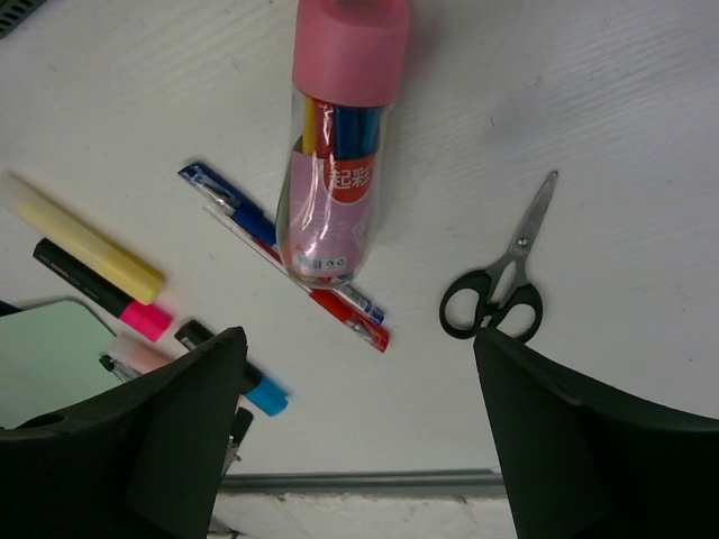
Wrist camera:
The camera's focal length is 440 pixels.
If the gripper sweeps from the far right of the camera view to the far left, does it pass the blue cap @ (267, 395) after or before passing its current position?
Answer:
after
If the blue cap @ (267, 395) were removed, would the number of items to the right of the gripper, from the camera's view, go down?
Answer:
no
